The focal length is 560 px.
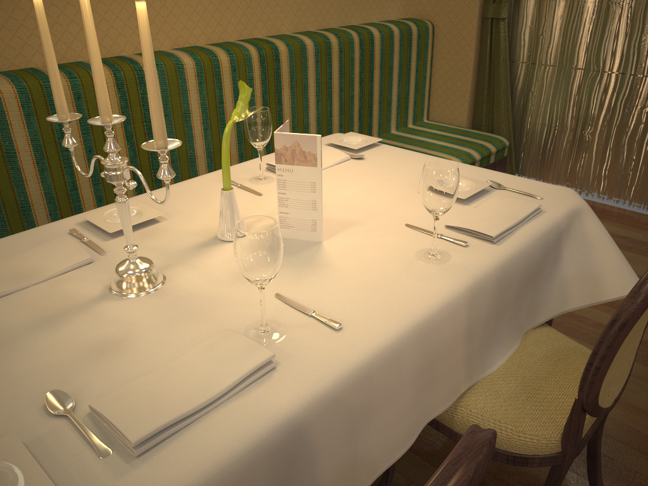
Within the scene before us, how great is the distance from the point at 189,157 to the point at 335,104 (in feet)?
3.34

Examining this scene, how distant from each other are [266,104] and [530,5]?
6.06ft

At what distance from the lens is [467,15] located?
3.57 m

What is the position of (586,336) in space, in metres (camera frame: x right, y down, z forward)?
(1.07, 0.38, 2.29)

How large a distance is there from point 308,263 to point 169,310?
13.3 inches

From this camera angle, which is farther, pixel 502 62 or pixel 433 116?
pixel 433 116

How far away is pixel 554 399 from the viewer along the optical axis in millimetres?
1287

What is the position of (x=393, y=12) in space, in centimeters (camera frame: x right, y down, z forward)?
(46, -150, 366)

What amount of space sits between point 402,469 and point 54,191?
165cm

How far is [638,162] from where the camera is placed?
334cm

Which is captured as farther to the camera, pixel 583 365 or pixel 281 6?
pixel 281 6

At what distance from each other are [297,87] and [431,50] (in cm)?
126

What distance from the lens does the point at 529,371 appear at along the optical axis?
1.35 metres

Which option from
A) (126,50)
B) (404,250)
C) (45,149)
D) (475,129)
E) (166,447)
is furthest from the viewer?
(475,129)

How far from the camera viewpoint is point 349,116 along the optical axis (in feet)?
11.0

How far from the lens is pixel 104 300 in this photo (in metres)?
1.18

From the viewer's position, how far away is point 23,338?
106cm

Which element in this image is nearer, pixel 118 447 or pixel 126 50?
pixel 118 447

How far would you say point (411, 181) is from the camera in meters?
1.78

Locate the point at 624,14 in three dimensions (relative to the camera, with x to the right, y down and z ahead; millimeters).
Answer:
(1681, -1278, 3136)

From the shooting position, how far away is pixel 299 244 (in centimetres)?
139

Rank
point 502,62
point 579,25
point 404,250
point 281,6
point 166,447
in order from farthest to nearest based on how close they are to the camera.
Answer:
point 502,62 → point 579,25 → point 281,6 → point 404,250 → point 166,447

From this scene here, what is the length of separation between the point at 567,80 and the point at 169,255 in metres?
3.00
